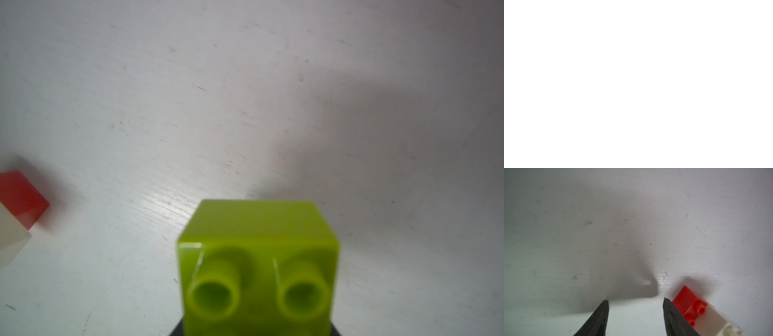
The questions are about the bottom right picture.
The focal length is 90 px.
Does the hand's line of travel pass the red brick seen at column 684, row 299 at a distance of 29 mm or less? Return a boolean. False
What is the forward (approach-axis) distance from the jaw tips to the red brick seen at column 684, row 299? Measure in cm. About 0.6 cm.
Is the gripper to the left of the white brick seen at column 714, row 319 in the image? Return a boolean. True
